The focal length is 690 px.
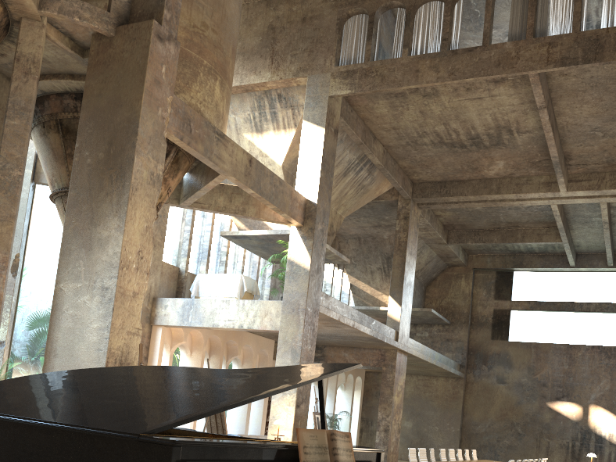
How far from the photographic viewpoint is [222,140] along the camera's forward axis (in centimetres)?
1287

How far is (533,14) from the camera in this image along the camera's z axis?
1501 centimetres

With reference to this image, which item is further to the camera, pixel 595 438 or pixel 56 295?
pixel 595 438

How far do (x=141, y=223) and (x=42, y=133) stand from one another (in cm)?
420

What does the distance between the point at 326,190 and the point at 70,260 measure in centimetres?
807

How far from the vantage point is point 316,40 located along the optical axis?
17.2m

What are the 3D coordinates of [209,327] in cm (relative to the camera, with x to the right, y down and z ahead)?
(-243, 237, 1671)

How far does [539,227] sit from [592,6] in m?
8.29

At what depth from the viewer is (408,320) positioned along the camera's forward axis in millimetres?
22660

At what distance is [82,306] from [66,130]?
4239 mm

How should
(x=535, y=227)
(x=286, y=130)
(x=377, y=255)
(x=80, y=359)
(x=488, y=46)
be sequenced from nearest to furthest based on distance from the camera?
(x=80, y=359), (x=488, y=46), (x=286, y=130), (x=535, y=227), (x=377, y=255)

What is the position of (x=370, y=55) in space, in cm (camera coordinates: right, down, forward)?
(139, -391, 1641)

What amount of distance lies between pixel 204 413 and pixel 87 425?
32 cm

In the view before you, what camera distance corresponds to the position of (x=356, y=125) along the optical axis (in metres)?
18.6

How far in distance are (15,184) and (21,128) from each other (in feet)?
2.52

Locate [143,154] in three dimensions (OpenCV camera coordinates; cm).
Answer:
(-221, -101, 943)

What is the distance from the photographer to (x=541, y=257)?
2968 cm

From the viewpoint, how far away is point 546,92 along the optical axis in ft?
52.5

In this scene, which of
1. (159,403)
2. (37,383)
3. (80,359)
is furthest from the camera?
(80,359)

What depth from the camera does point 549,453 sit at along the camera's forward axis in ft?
90.0

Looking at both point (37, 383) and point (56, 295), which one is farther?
point (56, 295)

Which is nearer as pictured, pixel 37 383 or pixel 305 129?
pixel 37 383

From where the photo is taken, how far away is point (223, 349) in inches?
784
